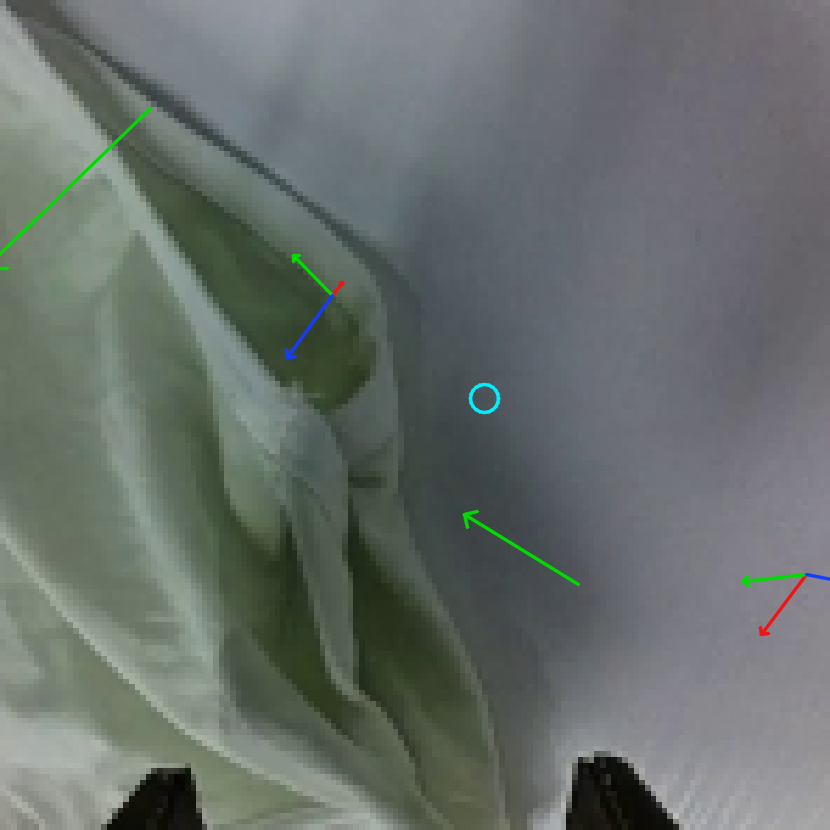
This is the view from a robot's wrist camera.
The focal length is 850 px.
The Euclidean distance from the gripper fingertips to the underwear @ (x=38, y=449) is 0.078 m.
